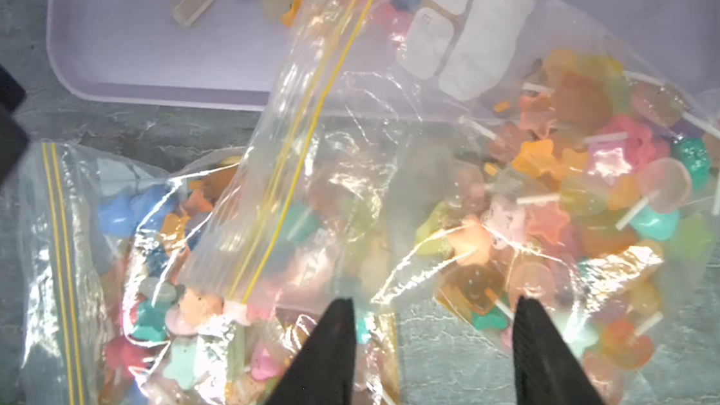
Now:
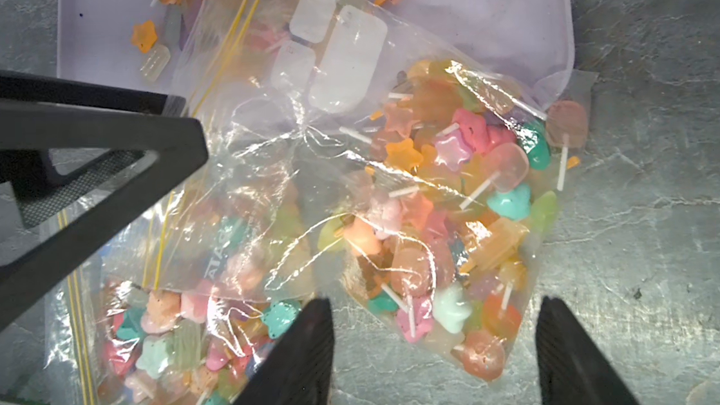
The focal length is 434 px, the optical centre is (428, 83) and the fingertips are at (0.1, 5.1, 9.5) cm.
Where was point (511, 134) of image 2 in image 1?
[672, 149]
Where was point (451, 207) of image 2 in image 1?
[592, 222]
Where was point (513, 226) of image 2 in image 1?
[659, 249]
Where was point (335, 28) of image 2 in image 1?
out of view
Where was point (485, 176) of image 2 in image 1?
[643, 193]
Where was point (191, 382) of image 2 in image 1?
[233, 393]
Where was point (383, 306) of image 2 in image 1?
[493, 323]
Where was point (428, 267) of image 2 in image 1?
[556, 286]
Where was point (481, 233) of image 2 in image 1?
[648, 260]
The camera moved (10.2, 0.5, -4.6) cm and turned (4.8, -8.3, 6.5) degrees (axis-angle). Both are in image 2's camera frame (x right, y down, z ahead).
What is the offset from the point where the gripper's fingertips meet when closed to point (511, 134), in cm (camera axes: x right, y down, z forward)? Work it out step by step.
In image 1: (672, 149)
Lens distortion: small
With the camera's turn undone = (672, 149) rotated by (-4.8, 8.3, -6.5) degrees = (776, 160)
Parallax in x = 776 − 511 = 265 px
Pixels from centre = 776 − 428 = 348 px
Depth = (focal length × move right − pixels from centre × move ahead) ÷ parallax = (434 × 10.2 − 348 × (-4.6)) ÷ 265 = (4426.8 − (-1600.8)) ÷ 265 = 6027.6 ÷ 265 = 22.7 cm
Right of the camera ≈ 4.4 cm
Down from the camera ≈ 2.5 cm
From the fingertips = (right, down, depth) − fingertips = (4.4, 2.5, 22.7) − (0.1, 5.1, 9.5) = (4.3, -2.6, 13.2) cm
Would the fingertips close on that exact spot? no
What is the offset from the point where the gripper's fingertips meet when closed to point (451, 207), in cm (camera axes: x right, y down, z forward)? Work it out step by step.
In image 1: (592, 222)
Lens distortion: small
With the camera's turn undone = (592, 222) rotated by (-4.8, 8.3, -6.5) degrees = (694, 250)
Parallax in x = 694 − 451 = 243 px
Pixels from centre = 694 − 428 = 266 px
Depth = (focal length × move right − pixels from centre × move ahead) ÷ parallax = (434 × 10.2 − 266 × (-4.6)) ÷ 243 = (4426.8 − (-1223.6)) ÷ 243 = 5650.4 ÷ 243 = 23.3 cm
Right of the camera ≈ 1.3 cm
Down from the camera ≈ 6.2 cm
From the fingertips = (right, down, depth) − fingertips = (1.3, 6.2, 23.3) − (0.1, 5.1, 9.5) = (1.2, 1.1, 13.8) cm
Would the fingertips close on that exact spot? no
